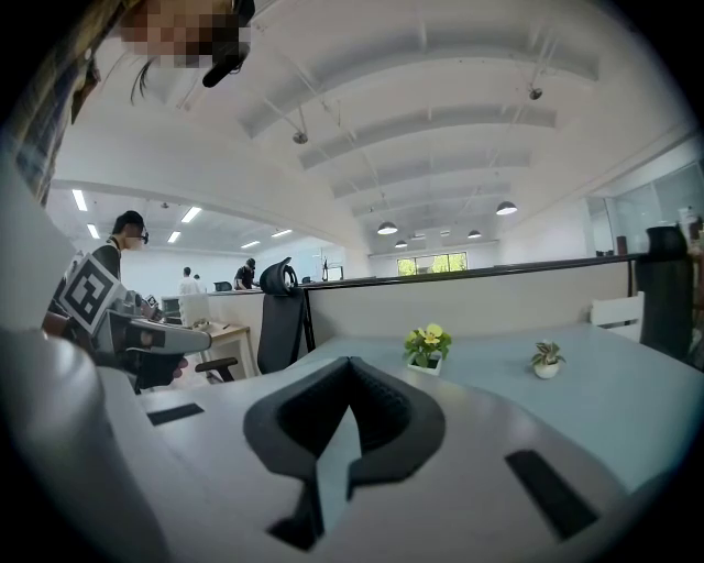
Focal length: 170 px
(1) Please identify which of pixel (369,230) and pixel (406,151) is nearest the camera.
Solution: The closer one is pixel (406,151).
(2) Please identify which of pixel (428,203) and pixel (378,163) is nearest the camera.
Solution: The closer one is pixel (378,163).
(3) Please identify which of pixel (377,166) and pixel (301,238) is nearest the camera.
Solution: The closer one is pixel (377,166).
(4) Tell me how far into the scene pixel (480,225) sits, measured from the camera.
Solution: Maybe 4.46 m.
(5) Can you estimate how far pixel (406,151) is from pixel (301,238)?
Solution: It comes to 3.79 m.
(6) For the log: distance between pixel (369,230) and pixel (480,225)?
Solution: 3.84 m or so.
